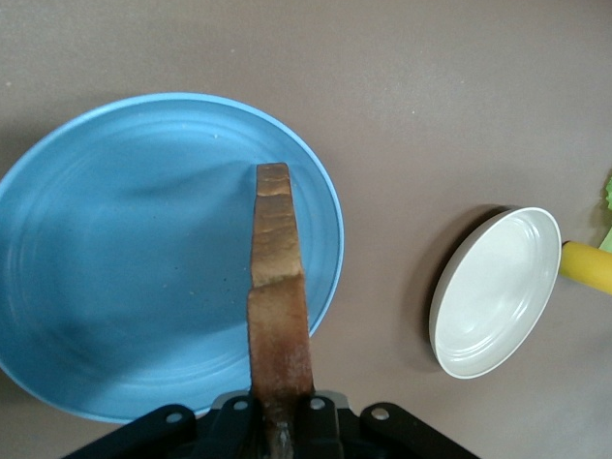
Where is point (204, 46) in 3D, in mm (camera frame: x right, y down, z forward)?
(-56, -101, 208)

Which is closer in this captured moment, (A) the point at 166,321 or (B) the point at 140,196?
(B) the point at 140,196

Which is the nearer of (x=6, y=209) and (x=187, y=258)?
(x=6, y=209)

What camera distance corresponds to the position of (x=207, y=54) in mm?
210

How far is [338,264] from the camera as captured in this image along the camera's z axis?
27.6cm

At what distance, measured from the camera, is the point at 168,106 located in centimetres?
18.9

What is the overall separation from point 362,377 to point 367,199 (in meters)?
0.18

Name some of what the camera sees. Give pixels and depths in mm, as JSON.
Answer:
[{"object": "blue plate", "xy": [112, 268], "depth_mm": 211}, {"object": "slice", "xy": [279, 288], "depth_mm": 114}]

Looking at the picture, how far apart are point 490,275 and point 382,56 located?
0.27 m

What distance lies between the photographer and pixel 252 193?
241 mm

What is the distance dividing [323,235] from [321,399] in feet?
0.52

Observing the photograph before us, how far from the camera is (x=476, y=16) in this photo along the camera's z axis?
0.970 ft

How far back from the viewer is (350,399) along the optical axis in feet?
1.20

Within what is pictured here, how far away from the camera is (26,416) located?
221 millimetres

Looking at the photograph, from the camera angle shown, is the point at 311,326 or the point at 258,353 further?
the point at 311,326

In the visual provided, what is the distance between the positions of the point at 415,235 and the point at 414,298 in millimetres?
69

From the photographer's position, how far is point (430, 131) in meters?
0.31

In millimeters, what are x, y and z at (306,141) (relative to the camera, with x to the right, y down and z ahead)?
(0, -60, 257)
